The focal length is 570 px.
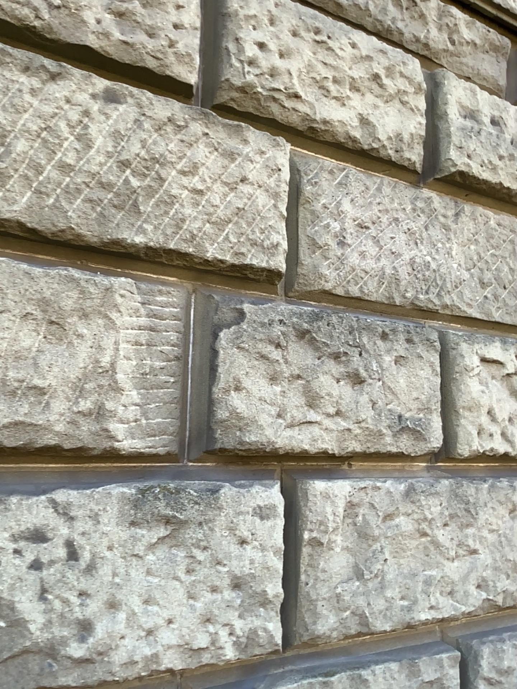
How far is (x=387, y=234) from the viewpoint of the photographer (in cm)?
194

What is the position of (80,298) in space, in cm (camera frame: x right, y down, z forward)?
(-41, -9, 133)

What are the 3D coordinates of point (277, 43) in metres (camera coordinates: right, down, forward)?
(0.06, -0.91, 1.75)

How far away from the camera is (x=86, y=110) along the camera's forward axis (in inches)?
55.4

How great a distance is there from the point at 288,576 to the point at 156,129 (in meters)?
1.25

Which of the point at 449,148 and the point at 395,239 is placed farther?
the point at 449,148

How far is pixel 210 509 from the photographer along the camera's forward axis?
141 cm

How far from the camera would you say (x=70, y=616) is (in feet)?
3.99

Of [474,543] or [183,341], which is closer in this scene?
[183,341]

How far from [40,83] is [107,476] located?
3.13 ft

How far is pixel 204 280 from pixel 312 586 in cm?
90

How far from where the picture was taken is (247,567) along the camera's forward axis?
4.63 ft

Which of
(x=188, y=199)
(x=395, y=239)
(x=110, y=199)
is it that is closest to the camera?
(x=110, y=199)

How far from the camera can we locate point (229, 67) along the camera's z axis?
1.67 metres

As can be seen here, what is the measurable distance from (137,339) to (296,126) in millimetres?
878

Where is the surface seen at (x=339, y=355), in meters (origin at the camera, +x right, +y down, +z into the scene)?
(0.24, 0.05, 1.69)

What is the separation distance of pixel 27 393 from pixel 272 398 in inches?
24.5

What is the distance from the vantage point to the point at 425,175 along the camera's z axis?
6.97 ft

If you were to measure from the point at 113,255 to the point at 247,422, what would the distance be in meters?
0.56

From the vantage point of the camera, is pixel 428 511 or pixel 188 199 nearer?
pixel 188 199

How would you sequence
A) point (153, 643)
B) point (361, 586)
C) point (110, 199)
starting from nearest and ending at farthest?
point (153, 643), point (110, 199), point (361, 586)

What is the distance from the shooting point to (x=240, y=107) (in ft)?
5.57

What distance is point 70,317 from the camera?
131cm
